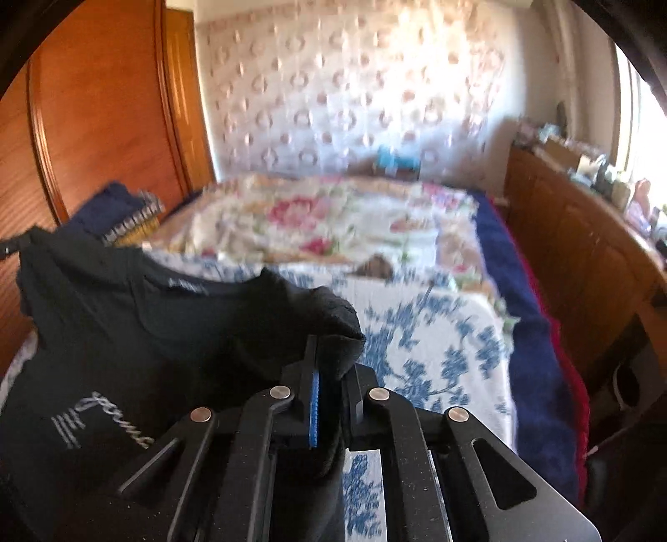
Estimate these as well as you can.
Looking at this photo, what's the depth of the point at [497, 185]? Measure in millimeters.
Somewhere near 1569 millimeters.
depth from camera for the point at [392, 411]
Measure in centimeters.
It's roughly 6.9 centimeters from the lens.
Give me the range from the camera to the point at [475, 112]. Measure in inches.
Around 50.4 inches.
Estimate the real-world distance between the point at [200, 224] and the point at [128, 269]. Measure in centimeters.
Looks like 74.9 centimeters.
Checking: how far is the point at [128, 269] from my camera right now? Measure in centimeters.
I'd say 27.7 centimeters.
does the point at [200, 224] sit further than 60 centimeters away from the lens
Yes
